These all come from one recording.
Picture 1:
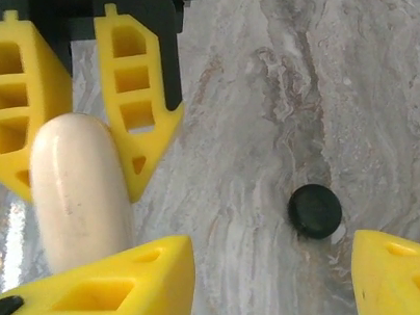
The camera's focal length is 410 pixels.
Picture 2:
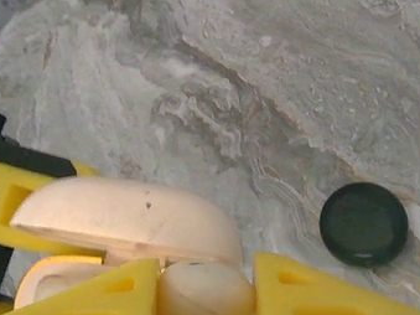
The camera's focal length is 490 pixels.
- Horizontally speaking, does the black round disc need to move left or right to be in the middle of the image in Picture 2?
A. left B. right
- A.
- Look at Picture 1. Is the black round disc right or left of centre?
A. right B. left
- A.
